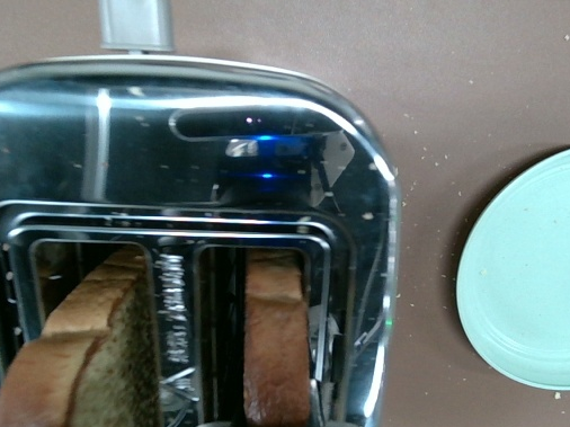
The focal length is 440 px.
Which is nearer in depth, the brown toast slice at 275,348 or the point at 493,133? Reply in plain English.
The brown toast slice at 275,348, by the look of it.
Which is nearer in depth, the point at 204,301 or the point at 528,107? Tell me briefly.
The point at 204,301, by the look of it.
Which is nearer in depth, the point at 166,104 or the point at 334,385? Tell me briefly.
The point at 166,104, by the look of it.
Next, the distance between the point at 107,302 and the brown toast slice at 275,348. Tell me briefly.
roughly 60 millimeters
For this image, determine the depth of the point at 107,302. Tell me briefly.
Approximately 146 millimeters.
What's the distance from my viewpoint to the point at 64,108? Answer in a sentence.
Its depth is about 130 millimeters.
